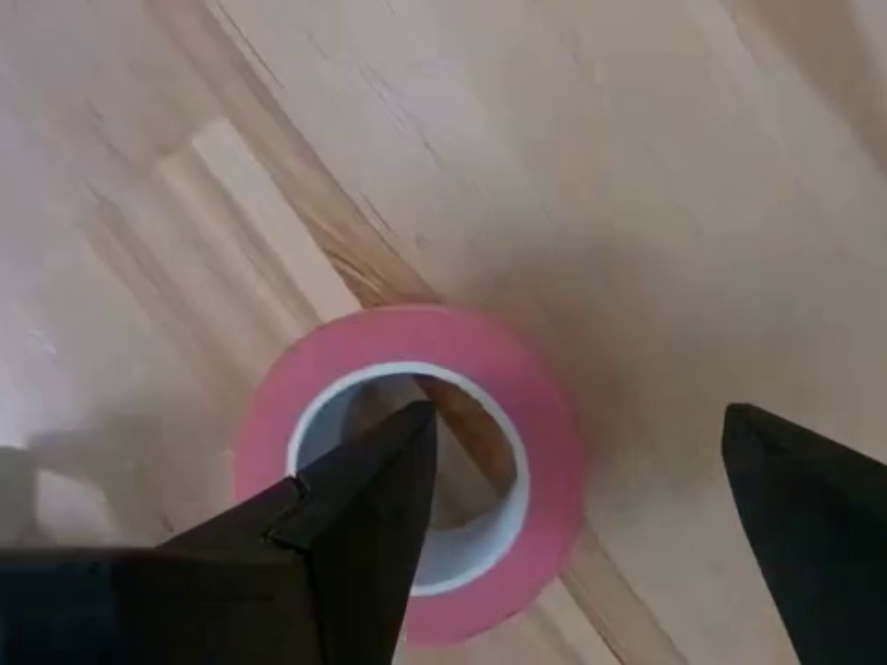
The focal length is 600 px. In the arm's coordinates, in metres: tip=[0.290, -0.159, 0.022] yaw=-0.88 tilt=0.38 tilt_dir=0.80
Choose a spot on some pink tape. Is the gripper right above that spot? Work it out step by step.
Pink tape: at (551, 438)
Spot straight below the gripper: (584, 442)
Gap right in the image ~ -0.006 m
Gap up in the image ~ 0.001 m
Image right, in the arm's axes = (cos(yaw), sin(yaw)) = (cos(-0.88), sin(-0.88)) = (0.637, -0.771)
Image up, in the arm's axes = (-sin(yaw), cos(yaw)) = (0.771, 0.637)
Move = gap right * image right + gap up * image up = -0.006 * (0.637, -0.771) + 0.001 * (0.771, 0.637) = (-0.003, 0.005) m
New position = tip + move = (0.290, -0.159) + (-0.003, 0.005) = (0.287, -0.154) m
Distance to move = sqrt((-0.003)**2 + 0.005**2) = 0.006 m
Lined up (within 0.02 m)? 0.006 < 0.02, so yes
